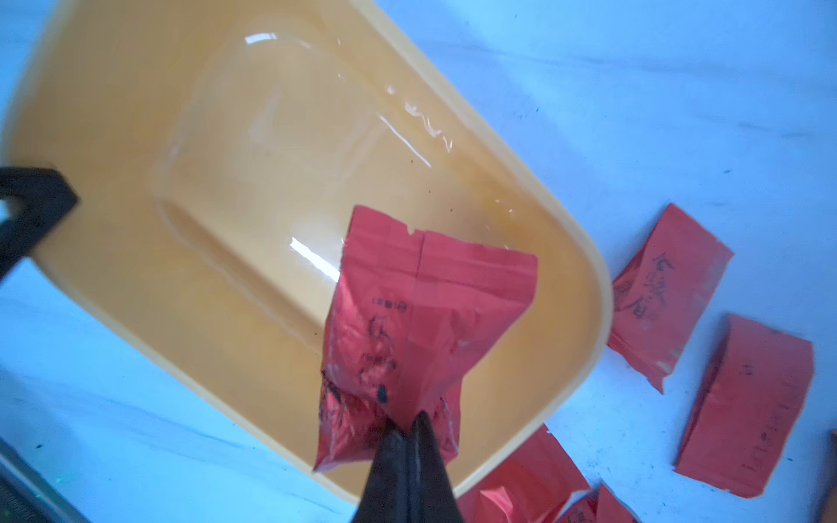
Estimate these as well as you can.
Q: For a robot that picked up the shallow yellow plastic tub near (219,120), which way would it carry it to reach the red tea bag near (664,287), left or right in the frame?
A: right
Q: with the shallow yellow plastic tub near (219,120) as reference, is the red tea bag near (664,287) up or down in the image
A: down
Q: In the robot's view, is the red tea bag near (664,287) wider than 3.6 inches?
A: no
